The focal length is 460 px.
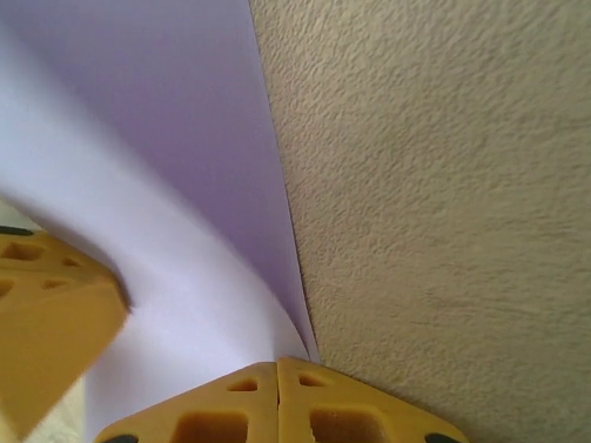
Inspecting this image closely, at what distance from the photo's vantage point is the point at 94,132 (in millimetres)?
96

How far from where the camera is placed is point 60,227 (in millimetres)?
133

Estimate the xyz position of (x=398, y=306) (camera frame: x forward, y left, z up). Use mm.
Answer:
(67, -15, -12)

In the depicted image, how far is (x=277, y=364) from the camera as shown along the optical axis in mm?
87

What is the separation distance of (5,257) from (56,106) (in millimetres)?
52

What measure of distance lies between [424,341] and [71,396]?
206 millimetres

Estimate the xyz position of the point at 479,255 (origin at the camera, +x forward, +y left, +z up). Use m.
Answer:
(0.056, -0.022, -0.004)

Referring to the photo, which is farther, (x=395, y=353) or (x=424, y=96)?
(x=395, y=353)

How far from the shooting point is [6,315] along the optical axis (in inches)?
3.85

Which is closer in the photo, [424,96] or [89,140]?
[424,96]

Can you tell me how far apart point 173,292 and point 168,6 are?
0.063m

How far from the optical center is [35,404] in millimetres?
106

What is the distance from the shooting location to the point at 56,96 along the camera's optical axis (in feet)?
0.322

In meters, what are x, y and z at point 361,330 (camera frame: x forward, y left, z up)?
(0.074, -0.010, -0.017)

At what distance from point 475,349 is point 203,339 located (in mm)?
66

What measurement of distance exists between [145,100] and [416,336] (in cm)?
6.0

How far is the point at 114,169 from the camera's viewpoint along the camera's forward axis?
98mm

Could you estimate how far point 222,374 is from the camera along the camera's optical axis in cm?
11.1

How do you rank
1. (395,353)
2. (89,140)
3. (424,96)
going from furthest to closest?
(89,140), (395,353), (424,96)

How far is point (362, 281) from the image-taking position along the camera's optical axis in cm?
6.9

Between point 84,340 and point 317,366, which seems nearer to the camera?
point 317,366

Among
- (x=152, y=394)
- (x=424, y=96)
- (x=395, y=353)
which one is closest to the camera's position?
(x=424, y=96)
